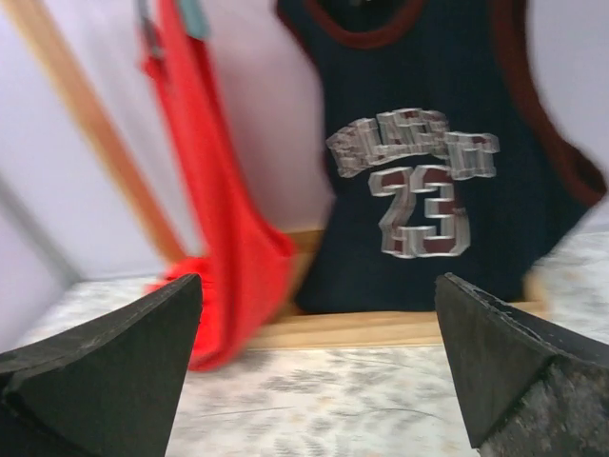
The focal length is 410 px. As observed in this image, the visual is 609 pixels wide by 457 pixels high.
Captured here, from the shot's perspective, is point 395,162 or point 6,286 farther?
point 6,286

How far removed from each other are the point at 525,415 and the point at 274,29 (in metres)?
0.537

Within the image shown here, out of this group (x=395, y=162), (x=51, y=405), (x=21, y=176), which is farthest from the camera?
(x=21, y=176)

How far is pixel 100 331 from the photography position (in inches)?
3.59

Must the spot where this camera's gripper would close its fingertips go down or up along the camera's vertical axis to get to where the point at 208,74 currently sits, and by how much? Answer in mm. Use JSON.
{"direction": "up", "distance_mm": 155}

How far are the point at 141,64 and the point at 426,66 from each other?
0.415 metres

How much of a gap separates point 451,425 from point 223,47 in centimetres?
52.9

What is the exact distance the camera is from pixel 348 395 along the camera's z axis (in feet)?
1.561

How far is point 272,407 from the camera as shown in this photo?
49.4 cm

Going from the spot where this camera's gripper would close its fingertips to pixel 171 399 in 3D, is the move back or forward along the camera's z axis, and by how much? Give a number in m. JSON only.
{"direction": "back", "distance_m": 0.028}

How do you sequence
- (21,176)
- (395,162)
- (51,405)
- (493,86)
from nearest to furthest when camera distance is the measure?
1. (51,405)
2. (493,86)
3. (395,162)
4. (21,176)

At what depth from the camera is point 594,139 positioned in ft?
1.710

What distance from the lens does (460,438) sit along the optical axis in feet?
1.301

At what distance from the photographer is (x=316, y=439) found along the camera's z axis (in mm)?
445

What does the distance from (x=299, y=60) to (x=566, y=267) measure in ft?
1.446

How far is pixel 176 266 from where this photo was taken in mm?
681

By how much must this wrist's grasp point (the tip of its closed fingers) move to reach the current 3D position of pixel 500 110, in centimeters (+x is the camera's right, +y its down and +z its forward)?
(17.8, -12.9, 23.0)

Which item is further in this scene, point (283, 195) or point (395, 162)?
point (283, 195)

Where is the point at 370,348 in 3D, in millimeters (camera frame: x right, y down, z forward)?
(84, 153, 520)

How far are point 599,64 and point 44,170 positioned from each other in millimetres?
900

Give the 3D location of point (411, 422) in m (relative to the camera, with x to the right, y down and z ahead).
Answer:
(0.113, 0.204, 0.425)

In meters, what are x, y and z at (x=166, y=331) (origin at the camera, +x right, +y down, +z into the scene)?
(-0.039, 0.029, 0.117)

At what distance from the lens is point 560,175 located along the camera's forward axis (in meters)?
0.386

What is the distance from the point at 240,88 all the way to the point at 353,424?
45.2cm

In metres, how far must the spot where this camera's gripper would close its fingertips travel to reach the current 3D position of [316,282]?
0.399

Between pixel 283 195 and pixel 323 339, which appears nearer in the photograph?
pixel 323 339

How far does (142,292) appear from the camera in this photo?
796 mm
